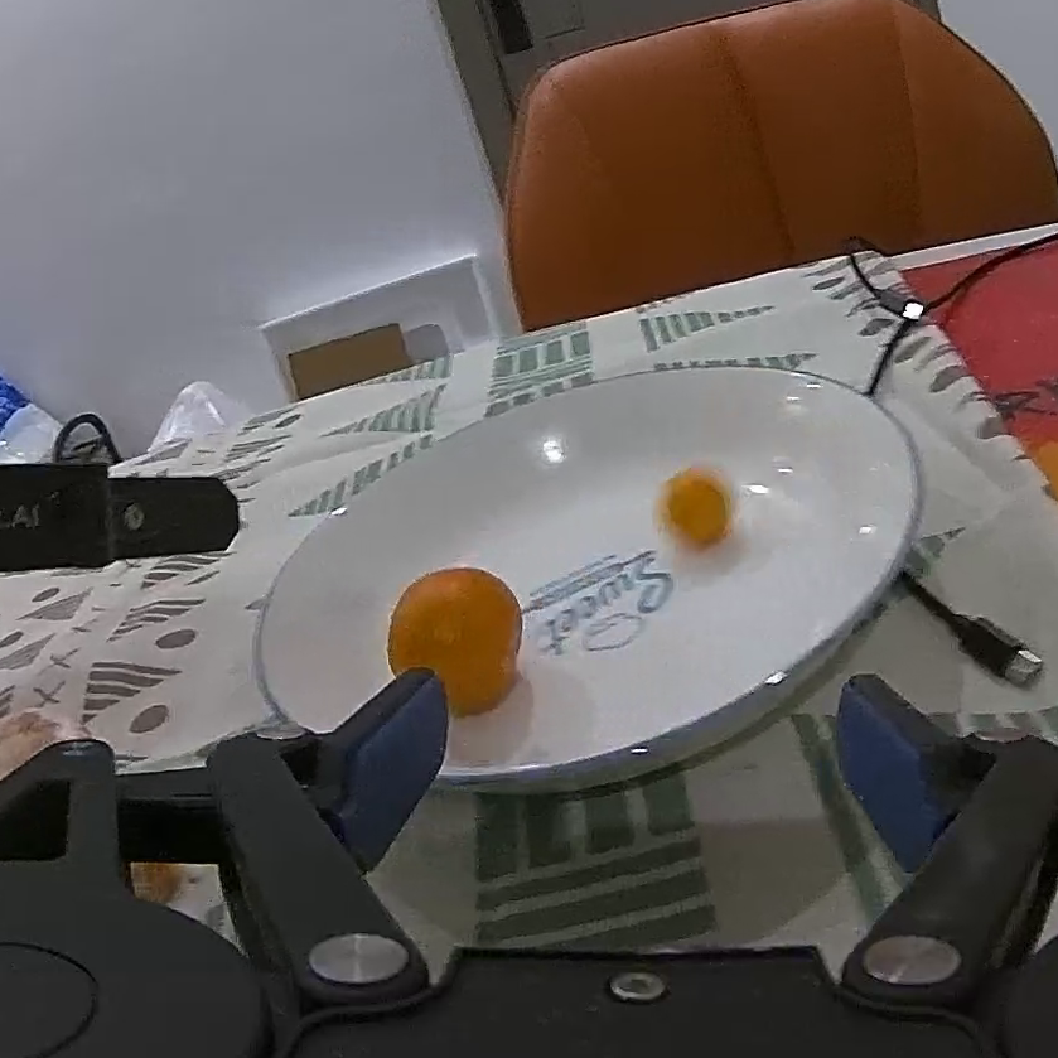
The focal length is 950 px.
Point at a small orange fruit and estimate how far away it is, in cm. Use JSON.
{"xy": [459, 618], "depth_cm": 25.3}
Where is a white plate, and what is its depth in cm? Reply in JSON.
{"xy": [656, 646], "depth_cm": 27.3}
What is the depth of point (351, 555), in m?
0.320
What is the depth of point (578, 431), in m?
0.359
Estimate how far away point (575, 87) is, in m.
0.761
